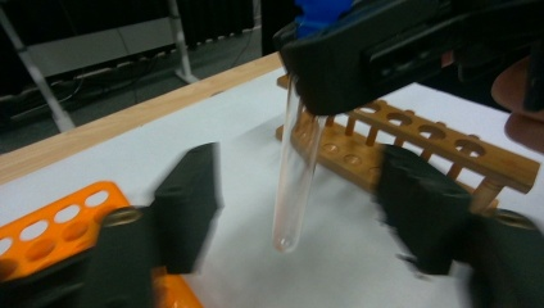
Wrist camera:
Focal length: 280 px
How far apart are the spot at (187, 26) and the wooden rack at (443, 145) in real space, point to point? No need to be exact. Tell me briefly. About 2319mm apart.
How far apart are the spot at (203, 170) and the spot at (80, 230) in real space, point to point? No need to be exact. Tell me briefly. About 185mm apart.
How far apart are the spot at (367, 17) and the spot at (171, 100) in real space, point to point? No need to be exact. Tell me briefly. About 465mm apart.
